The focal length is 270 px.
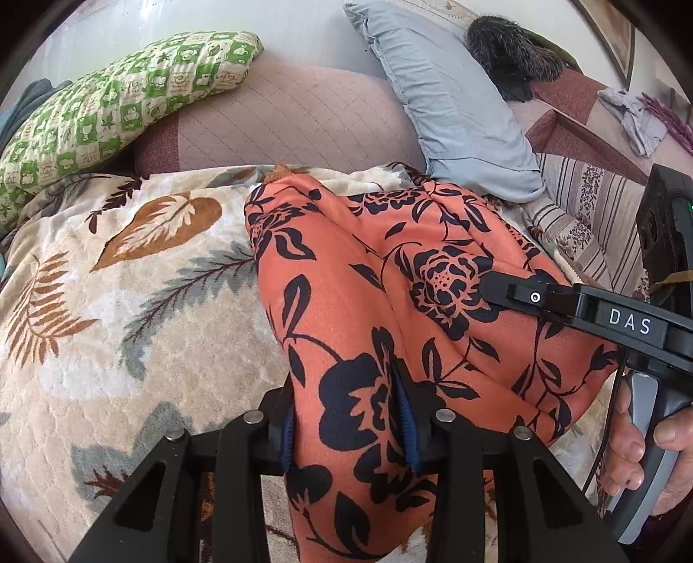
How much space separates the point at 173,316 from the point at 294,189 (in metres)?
0.144

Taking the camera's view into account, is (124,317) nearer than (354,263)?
No

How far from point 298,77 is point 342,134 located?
0.467 feet

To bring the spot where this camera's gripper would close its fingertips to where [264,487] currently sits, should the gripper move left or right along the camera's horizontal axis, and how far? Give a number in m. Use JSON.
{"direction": "left", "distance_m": 0.047}

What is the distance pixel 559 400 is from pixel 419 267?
0.128 meters

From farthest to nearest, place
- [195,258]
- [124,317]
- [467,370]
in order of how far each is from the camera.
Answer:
1. [195,258]
2. [124,317]
3. [467,370]

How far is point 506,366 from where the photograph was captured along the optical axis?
0.437ft

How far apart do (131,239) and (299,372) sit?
10.62 inches

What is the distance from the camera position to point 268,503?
11.5 centimetres

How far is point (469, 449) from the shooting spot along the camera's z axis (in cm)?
6.0

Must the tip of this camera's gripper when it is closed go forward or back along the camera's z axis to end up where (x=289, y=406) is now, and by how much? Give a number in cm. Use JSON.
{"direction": "back", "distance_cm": 4.3}

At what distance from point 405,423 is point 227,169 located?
1.231 ft

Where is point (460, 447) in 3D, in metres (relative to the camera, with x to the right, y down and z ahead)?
(0.033, 0.043, 0.062)

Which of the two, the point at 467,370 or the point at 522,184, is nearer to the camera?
the point at 467,370

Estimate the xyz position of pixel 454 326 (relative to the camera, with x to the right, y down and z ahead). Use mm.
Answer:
(67, 18, 152)

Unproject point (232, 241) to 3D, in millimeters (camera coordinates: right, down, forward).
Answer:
(-118, -59, 256)

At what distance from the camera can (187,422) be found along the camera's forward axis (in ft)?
0.442

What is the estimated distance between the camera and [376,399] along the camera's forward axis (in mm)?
91

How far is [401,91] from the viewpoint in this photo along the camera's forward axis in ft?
1.255

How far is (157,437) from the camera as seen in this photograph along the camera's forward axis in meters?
0.120

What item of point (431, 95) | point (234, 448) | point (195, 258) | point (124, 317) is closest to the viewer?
point (234, 448)

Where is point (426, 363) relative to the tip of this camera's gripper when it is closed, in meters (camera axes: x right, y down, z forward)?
(0.043, 0.000, 0.003)

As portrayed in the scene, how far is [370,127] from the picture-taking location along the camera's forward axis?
1.352 ft

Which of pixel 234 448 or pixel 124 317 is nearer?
pixel 234 448

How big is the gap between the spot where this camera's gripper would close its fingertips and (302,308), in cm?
4.2

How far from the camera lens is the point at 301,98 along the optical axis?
0.351 meters

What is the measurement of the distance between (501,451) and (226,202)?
343 millimetres
